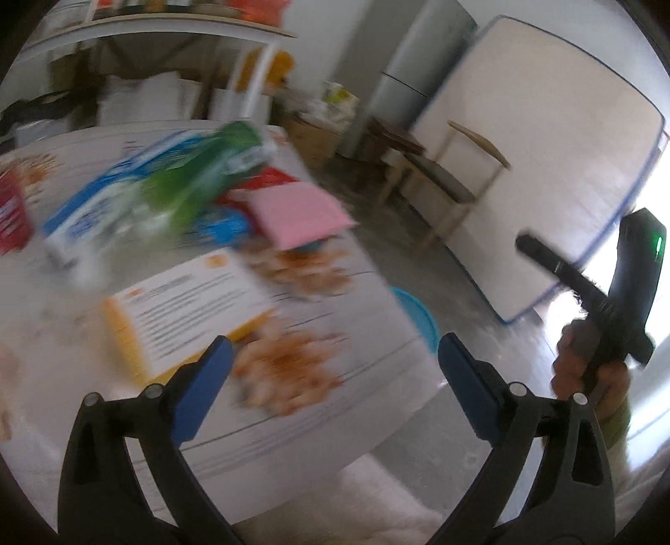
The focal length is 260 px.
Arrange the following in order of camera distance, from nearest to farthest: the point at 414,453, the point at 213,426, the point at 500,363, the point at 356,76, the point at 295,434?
the point at 213,426 → the point at 295,434 → the point at 414,453 → the point at 500,363 → the point at 356,76

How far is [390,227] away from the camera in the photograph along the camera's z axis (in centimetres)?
145.3

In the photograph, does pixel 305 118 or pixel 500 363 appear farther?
pixel 305 118

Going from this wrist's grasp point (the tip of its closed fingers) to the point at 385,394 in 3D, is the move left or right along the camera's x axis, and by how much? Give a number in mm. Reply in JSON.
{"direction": "right", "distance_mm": 44}

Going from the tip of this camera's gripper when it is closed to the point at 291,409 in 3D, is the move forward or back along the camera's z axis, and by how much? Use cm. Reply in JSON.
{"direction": "forward", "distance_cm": 3.7}

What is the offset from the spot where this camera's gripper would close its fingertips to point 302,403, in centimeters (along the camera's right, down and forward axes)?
(-2.5, 6.9, 4.5)

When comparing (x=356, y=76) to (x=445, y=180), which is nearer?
(x=445, y=180)

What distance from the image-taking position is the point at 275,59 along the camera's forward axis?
48.93 inches

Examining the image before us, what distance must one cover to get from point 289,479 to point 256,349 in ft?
0.347

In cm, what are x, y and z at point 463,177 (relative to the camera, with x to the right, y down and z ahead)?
(80.4, -56.8, 141.6)

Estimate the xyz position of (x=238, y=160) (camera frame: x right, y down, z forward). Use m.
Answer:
(-0.093, -0.102, 0.218)

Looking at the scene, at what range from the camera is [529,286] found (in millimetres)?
1162

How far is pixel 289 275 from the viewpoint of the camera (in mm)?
259

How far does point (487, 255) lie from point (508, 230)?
0.204 m

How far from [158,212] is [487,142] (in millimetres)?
1519

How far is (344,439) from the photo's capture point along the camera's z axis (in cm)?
16.7

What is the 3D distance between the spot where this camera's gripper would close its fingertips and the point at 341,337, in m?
0.108

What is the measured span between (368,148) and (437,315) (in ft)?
3.715

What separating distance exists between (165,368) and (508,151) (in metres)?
1.709

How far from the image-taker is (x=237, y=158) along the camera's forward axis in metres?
0.217

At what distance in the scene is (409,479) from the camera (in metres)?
0.547

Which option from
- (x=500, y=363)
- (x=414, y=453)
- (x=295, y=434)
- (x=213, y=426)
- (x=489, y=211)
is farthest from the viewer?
(x=489, y=211)

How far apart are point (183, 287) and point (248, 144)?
0.149 m

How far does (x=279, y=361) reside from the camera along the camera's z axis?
0.192m

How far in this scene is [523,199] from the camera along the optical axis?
1139 mm

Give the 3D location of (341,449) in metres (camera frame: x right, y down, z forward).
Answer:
(0.004, 0.138, 0.160)

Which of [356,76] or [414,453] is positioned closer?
[414,453]
